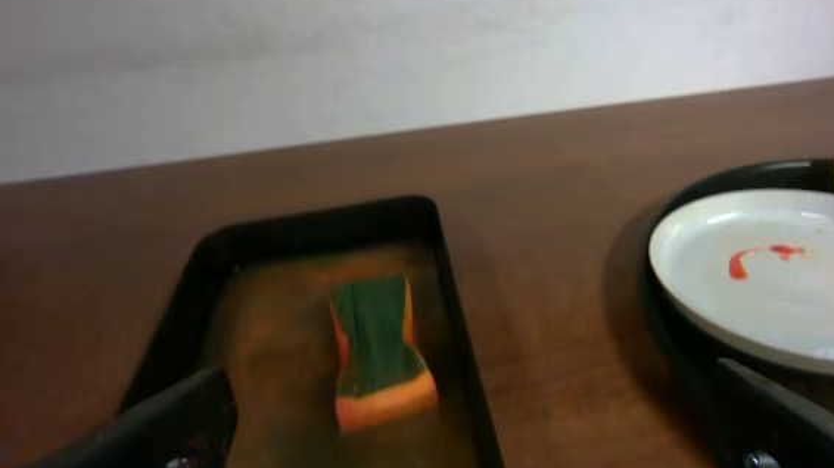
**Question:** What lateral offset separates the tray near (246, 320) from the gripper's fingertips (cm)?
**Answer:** From here, 16.2 cm to the left.

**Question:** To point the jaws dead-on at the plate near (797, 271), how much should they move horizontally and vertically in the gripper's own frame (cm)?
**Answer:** It's 22.3 cm to the right and 10.2 cm down.

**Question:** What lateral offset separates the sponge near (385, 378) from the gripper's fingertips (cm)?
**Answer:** From here, 4.7 cm to the left.

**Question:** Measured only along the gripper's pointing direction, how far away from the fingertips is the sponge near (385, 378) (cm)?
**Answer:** I'd say 12.7 cm.

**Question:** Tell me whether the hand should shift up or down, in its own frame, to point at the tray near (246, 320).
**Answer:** In the end effector's frame, pointing straight at the tray near (246, 320) requires the gripper to move down.

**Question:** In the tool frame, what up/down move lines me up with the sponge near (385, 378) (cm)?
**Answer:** Move the gripper 12.2 cm down.

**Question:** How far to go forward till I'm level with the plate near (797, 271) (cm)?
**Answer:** About 20.6 cm.

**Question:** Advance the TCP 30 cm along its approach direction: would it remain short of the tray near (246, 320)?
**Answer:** no

